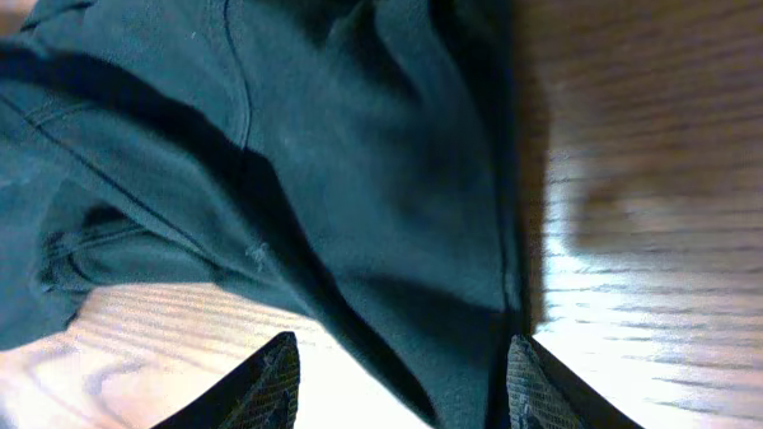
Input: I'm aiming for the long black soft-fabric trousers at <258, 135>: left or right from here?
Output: left
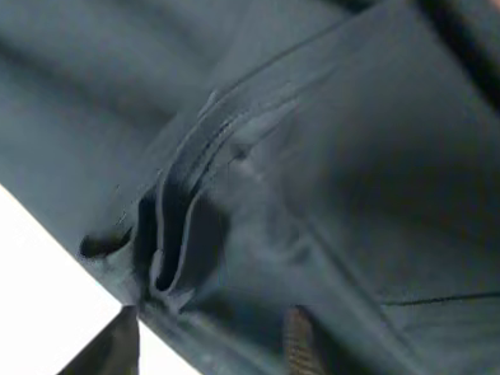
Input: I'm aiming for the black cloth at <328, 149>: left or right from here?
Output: right
